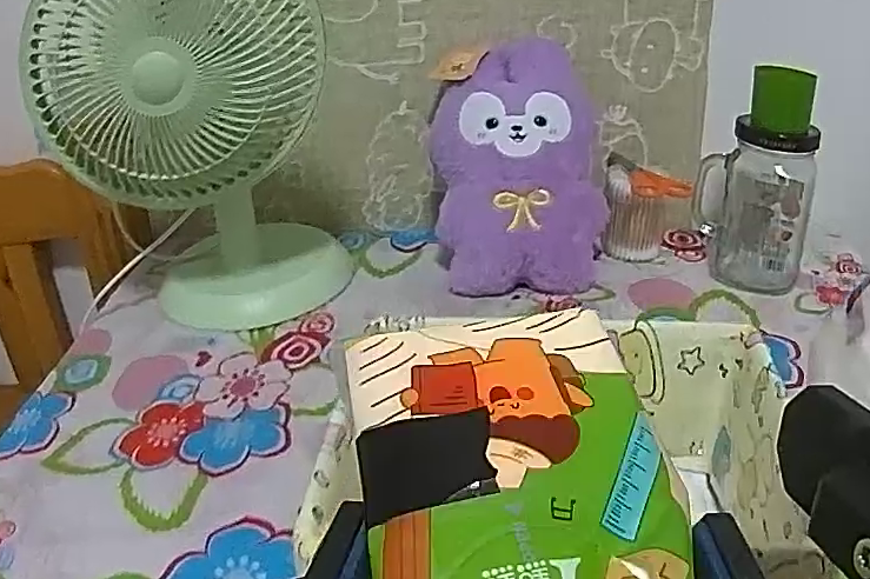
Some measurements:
With the purple plush toy as the destination, does the green desk fan travel closer to the camera or farther from the camera?
Answer:
farther
To bring the purple plush toy to the green desk fan, is the motion to the right or to the left in the image?
Answer:
left
From this view, does the purple plush toy appear wider than 5.2 centimeters? True or false?
Answer:
true
